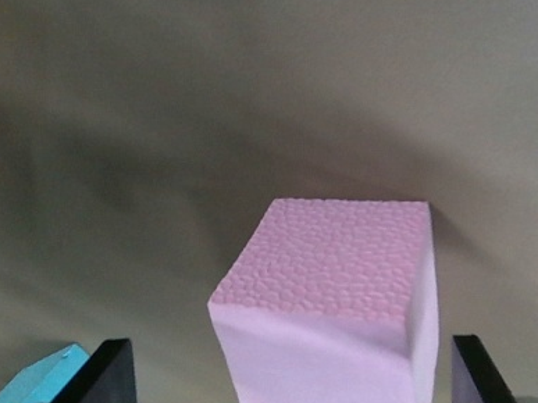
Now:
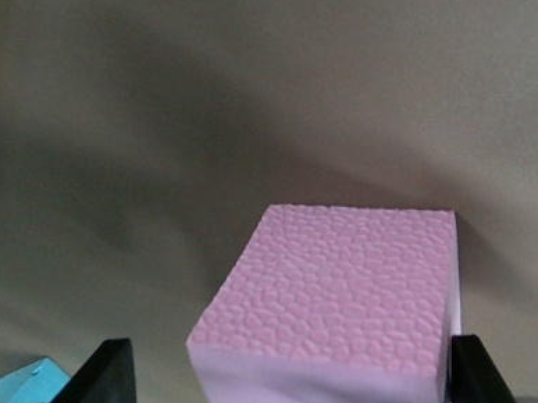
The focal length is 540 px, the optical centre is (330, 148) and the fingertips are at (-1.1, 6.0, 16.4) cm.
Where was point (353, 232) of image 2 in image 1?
[343, 219]
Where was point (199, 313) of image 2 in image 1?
[217, 283]
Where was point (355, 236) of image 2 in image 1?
[345, 223]
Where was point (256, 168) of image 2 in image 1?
[262, 165]
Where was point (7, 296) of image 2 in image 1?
[42, 285]
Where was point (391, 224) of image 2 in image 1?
[375, 213]
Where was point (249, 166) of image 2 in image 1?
[256, 162]
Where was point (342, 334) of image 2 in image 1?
[332, 294]
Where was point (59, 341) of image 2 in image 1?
[88, 326]
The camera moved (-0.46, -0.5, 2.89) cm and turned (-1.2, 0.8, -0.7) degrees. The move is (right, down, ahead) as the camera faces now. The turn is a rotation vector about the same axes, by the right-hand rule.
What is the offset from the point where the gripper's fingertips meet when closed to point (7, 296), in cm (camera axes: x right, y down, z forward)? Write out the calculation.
Same point in image 1: (42, 285)
Lens distortion: small
Corrected for the turn = (42, 285) rotated by (1.2, -0.8, 0.7) degrees = (32, 270)
Disparity in y = 270 - 296 = -26 px
Pixels from centre = 270 - 148 = 122 px
Depth = (focal length * move down - pixels from centre * move ahead) / disparity = (540 * (-0.5) - 122 * 2.89) / (-26) = (-270 - 352.58) / (-26) = -622.58 / (-26) = 23.9 cm
Right of the camera ~ -14.4 cm
Down from the camera ~ 6.7 cm
Offset = (right, down, depth) - fingertips = (-14.4, 6.7, 23.9) - (-1.1, 6.0, 16.4) = (-13.3, 0.7, 7.5) cm
Between the fingers? no
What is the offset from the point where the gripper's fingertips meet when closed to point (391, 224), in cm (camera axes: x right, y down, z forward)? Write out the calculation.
Same point in image 1: (375, 213)
Lens distortion: small
Corrected for the turn = (375, 213) rotated by (1.2, -0.8, 0.7) degrees = (367, 202)
Disparity in x = 367 - 391 = -24 px
Pixels from centre = 367 - 330 = 37 px
Depth = (focal length * move right - pixels from centre * move ahead) / disparity = (540 * (-0.46) - 37 * 2.89) / (-24) = (-248.4 - 106.93) / (-24) = -355.33 / (-24) = 14.8 cm
Right of the camera = (x - centre x) * depth / focal length = (391 - 330) * 14.8 / 540 = 1.7 cm
Down from the camera = (y - centre y) * depth / focal length = (224 - 148) * 14.8 / 540 = 2.1 cm
Offset = (right, down, depth) - fingertips = (1.7, 2.1, 14.8) - (-1.1, 6.0, 16.4) = (2.8, -3.9, -1.6) cm
Between the fingers? no
